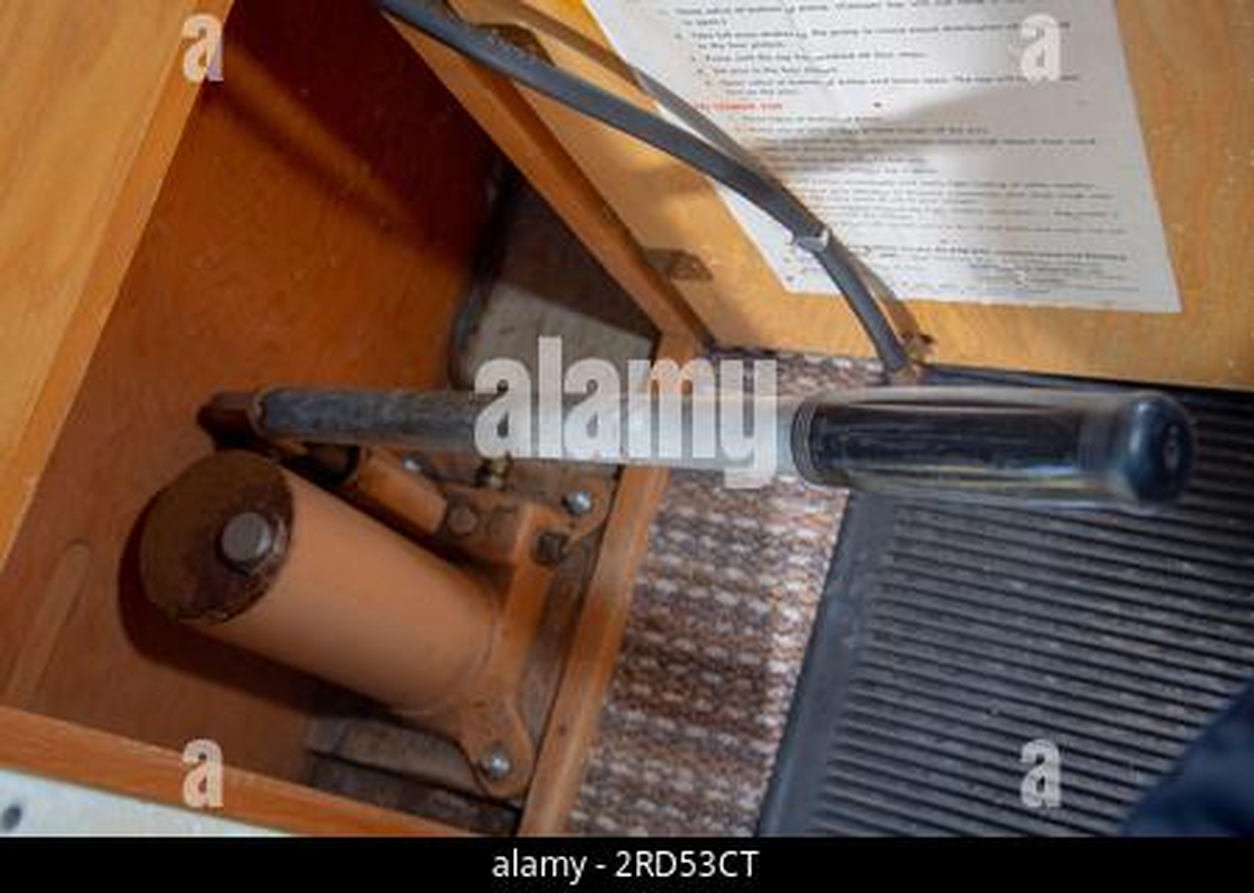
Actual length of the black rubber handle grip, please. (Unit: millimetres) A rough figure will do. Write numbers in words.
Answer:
one hundred one millimetres
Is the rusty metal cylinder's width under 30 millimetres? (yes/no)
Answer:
no
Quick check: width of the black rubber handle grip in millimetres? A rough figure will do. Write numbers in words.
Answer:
twenty-eight millimetres
